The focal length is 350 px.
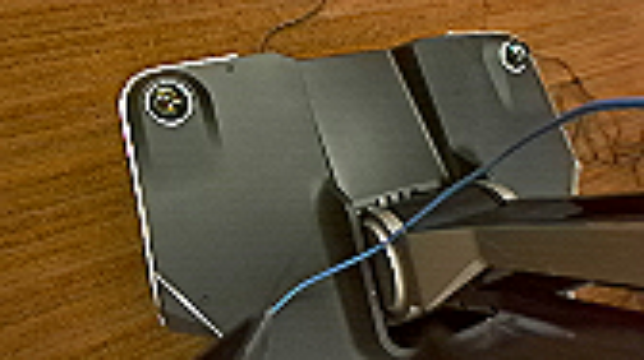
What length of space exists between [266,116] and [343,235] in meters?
0.178

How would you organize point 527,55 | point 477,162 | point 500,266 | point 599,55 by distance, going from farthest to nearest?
point 599,55 > point 527,55 > point 477,162 > point 500,266

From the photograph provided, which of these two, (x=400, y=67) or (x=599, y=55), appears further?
(x=599, y=55)

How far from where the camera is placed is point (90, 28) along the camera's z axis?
66.8 cm

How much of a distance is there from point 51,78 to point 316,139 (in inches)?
21.56

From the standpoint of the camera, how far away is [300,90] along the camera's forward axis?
0.461 m

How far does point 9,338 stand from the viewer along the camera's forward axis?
56.6 centimetres

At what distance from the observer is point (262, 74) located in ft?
1.493

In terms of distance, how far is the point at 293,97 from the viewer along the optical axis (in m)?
0.456

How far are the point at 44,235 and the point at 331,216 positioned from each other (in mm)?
541

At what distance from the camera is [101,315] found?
603 millimetres

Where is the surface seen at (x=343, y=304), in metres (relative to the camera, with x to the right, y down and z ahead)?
(0.024, 0.143, 0.399)

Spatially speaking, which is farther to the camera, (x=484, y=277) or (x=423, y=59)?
(x=423, y=59)

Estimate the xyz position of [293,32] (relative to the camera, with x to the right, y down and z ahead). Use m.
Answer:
(-0.064, -0.332, 0.780)

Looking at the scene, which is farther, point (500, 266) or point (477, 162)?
point (477, 162)

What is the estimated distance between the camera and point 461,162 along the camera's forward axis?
1.648 feet

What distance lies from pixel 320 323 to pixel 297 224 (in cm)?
11.5

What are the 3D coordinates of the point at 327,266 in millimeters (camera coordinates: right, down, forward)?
(7, 101, 408)

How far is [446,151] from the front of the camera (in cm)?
51.2

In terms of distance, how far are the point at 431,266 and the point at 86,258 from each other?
61.1 cm

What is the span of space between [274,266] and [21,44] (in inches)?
25.03

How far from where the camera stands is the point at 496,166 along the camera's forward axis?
0.512 m

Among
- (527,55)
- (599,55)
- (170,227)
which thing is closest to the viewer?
(170,227)
